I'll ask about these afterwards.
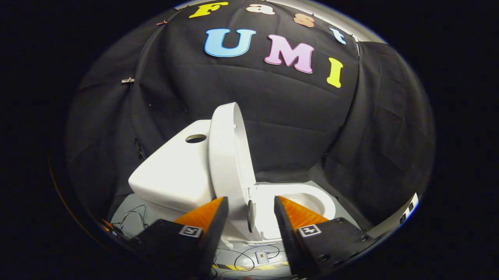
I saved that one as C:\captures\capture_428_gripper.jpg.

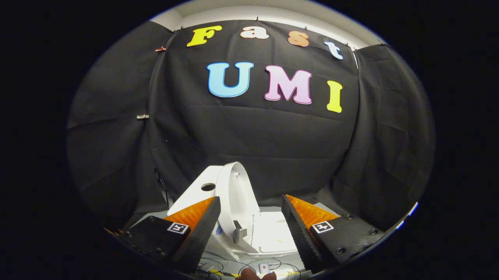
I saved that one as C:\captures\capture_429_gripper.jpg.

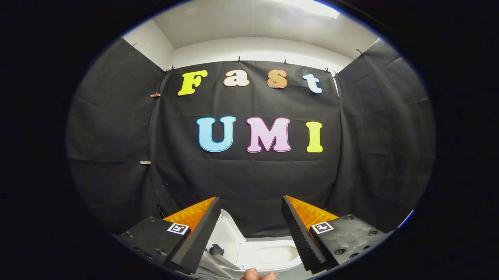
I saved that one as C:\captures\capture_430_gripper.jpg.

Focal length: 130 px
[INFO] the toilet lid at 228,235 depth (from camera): 52.1 cm
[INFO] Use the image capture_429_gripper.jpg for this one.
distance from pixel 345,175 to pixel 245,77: 134.8 cm
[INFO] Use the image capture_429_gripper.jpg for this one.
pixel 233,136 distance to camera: 86.7 cm
